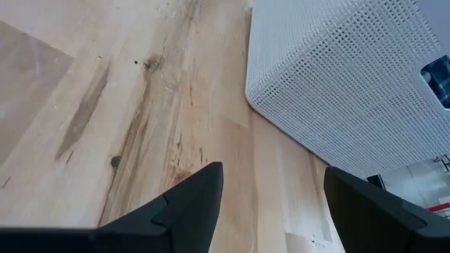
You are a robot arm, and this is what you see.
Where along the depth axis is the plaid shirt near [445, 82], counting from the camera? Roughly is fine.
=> Approximately 25 centimetres
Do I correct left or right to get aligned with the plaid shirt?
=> Right
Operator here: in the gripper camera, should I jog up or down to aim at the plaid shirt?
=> Up
